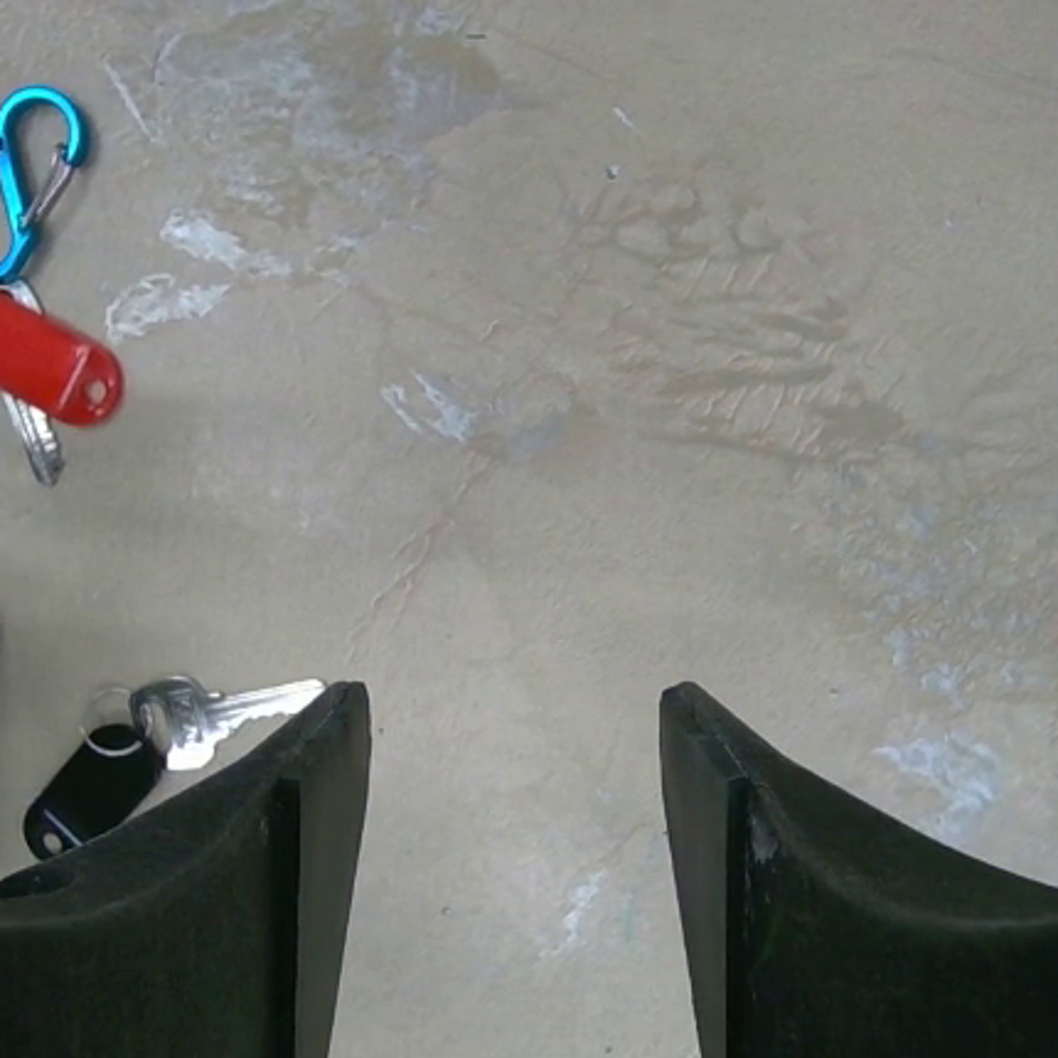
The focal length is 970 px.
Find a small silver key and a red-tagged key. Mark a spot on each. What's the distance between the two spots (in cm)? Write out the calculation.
Small silver key: at (178, 714), depth ≈ 25.6 cm
Red-tagged key: at (20, 350), depth ≈ 24.3 cm
Offset across the image ≈ 10.0 cm
Depth offset = 25.6 - 24.3 = 1.3 cm
Distance = √(offset across the image² + depth offset²) = √(10.0² + 1.3²) = 10.1 cm
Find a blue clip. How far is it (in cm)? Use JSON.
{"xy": [25, 210], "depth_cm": 24.0}
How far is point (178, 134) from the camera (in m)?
0.24
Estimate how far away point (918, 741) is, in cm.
24.6
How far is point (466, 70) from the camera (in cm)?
23.4
